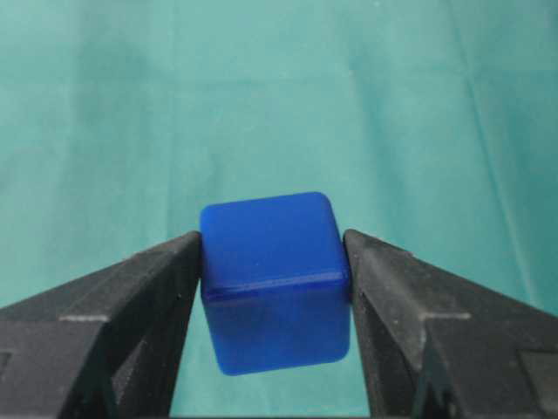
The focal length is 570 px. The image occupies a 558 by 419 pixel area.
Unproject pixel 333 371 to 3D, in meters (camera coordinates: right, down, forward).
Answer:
(0.036, 0.094, 0.347)

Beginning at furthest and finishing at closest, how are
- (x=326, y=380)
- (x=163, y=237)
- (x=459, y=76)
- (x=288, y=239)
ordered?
(x=459, y=76), (x=163, y=237), (x=326, y=380), (x=288, y=239)

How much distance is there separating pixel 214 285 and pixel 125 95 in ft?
1.08

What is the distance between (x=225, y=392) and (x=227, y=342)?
0.668 feet

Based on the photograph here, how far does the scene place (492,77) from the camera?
439 mm

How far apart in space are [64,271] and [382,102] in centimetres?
26.0

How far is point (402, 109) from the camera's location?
43.2cm

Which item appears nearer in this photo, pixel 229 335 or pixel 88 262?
pixel 229 335

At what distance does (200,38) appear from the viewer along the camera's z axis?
1.478 feet

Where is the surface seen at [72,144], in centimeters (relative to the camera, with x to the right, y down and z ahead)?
(-14.9, -5.4, 41.7)

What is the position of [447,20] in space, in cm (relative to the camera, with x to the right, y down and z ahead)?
(13.8, -15.8, 45.4)

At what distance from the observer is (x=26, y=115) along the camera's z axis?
1.385 feet

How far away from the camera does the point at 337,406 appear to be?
33.9cm

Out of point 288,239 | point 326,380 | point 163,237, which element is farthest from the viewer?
point 163,237

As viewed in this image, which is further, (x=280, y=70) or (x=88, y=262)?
(x=280, y=70)

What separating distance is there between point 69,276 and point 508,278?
29.8cm

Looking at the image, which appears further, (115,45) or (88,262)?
(115,45)

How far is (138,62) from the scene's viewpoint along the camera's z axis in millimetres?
443

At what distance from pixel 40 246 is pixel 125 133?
103 millimetres

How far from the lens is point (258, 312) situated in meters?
0.14

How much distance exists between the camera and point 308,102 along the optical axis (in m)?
0.43

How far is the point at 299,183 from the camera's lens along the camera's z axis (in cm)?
41.3

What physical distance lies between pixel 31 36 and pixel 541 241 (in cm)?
41.2
